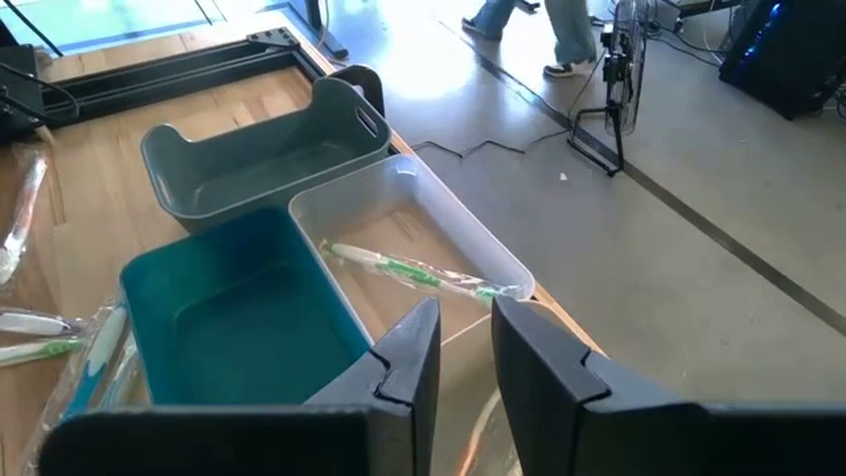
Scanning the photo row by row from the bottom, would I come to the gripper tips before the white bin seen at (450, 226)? yes
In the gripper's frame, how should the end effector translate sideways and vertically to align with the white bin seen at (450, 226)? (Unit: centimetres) right by 0.6 / down by 7.2
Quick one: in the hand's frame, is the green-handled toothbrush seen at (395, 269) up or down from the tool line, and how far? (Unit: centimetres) down by 10.1
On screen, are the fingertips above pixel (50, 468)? yes
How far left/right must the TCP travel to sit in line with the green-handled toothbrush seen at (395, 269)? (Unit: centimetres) left by 4.2
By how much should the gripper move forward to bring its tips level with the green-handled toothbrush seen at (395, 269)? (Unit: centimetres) 24.2
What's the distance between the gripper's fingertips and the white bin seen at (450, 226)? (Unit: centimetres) 28.0
